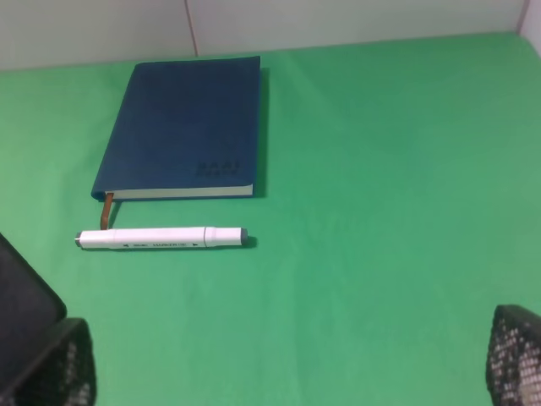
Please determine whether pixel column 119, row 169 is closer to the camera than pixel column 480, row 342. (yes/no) no
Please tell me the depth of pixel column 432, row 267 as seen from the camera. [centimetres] 42.4
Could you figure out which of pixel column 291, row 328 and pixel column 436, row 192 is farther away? pixel column 436, row 192
